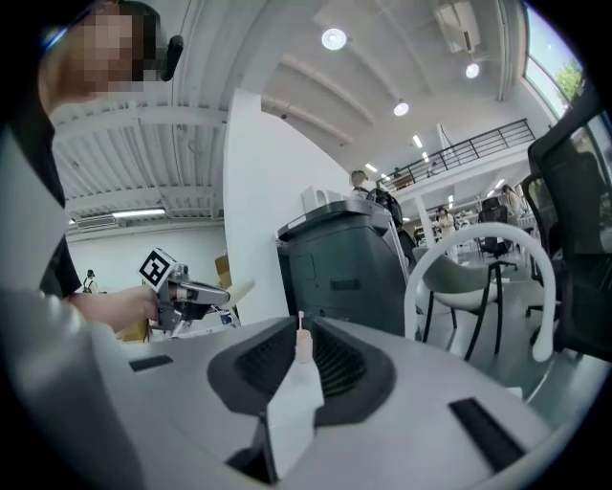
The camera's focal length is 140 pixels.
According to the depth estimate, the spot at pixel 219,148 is one hundred forty-three centimetres from the camera.
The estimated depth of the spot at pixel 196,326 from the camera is eighty-nine centimetres.
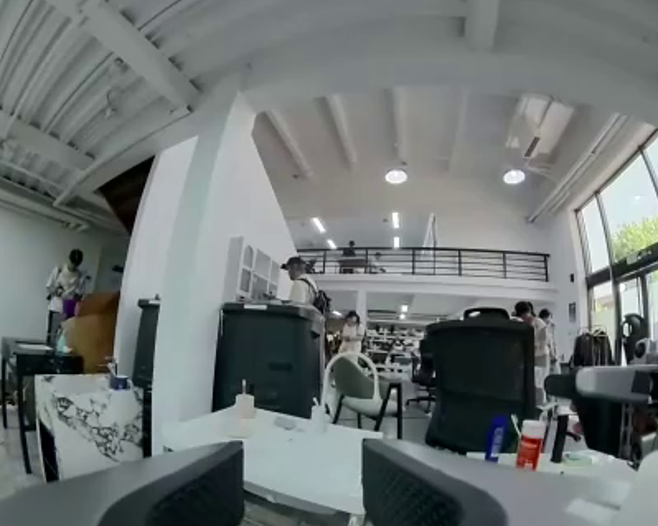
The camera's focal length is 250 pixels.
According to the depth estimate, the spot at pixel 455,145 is six hundred twenty centimetres from the camera.
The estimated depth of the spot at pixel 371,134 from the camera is six hundred fifty-eight centimetres.
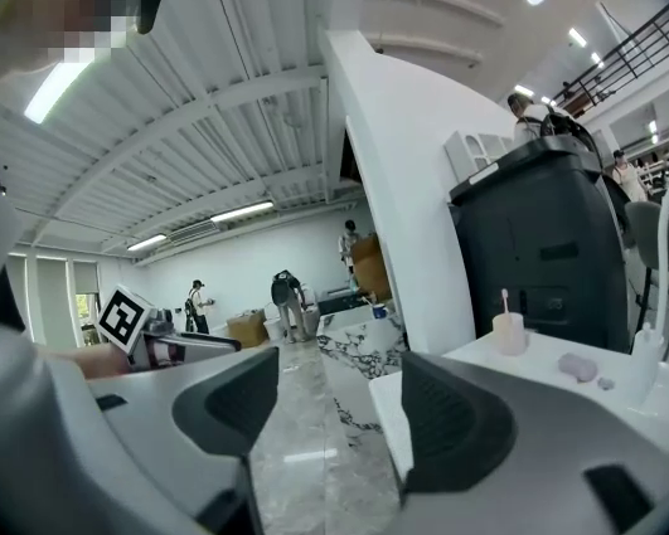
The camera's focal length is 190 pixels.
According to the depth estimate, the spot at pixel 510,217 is forty-seven centimetres from the camera.
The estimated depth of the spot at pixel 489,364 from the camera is thirty-eight centimetres.
